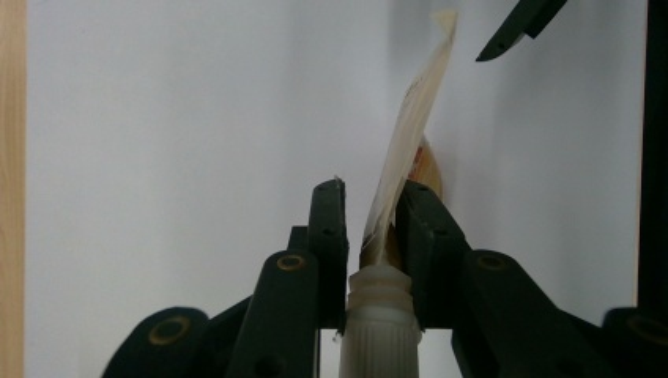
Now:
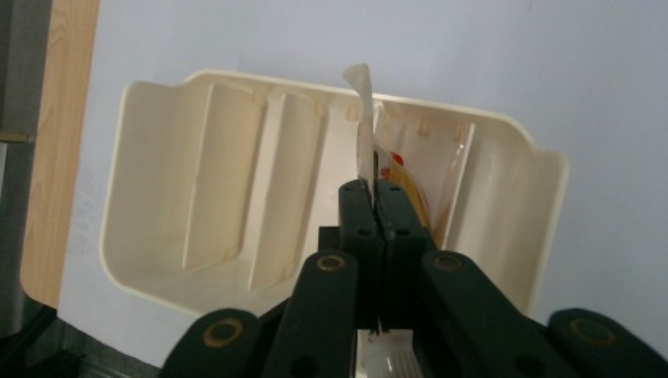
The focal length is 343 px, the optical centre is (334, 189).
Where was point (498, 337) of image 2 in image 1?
on the gripper
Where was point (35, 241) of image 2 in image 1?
out of view
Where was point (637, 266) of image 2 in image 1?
out of view
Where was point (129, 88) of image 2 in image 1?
out of view
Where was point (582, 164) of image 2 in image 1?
out of view
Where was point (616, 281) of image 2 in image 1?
out of view
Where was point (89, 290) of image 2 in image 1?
out of view
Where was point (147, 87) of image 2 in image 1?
out of view
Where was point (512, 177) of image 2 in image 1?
out of view
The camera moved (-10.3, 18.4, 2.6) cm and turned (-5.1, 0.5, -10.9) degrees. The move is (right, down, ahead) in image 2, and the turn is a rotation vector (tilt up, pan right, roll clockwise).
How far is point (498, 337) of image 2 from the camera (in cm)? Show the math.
In image 1: it moves with the camera, so can't triangulate
Estimated depth ≈ 5.1 cm
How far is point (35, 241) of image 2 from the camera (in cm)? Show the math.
In image 1: out of view, so can't triangulate
Estimated depth ≈ 37.2 cm
